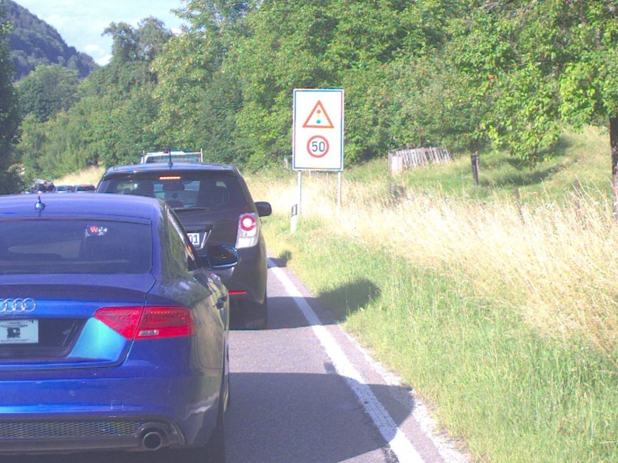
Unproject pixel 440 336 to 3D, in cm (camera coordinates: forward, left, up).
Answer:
(1597, -107, -85)

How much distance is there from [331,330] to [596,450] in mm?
9231

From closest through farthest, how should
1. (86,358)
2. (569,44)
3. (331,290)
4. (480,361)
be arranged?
(86,358)
(480,361)
(331,290)
(569,44)

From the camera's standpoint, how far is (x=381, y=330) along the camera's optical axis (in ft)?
59.1

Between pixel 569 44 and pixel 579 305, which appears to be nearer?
pixel 579 305

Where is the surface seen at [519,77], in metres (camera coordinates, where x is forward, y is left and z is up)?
(26.55, -2.85, 2.09)

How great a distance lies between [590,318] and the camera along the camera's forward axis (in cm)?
1403

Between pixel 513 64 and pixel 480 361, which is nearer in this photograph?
pixel 480 361

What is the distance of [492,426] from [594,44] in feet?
54.0

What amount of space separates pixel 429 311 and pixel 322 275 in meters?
9.22

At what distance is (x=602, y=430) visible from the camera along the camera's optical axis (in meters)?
10.3

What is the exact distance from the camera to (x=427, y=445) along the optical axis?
10783mm

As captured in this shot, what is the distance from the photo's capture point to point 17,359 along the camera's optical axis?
8551mm

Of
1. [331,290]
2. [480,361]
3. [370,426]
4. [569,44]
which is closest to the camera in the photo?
[370,426]

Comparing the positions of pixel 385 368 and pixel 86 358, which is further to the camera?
pixel 385 368

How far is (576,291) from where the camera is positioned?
13.6m

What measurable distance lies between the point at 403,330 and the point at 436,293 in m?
3.31

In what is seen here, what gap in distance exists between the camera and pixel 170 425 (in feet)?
28.0

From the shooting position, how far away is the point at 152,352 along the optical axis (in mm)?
8563

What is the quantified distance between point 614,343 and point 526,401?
6.08ft

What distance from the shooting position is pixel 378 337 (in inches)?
688

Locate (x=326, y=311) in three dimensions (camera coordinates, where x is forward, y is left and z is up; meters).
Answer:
(21.16, -0.19, -0.86)

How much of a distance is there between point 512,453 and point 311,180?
34.3 meters
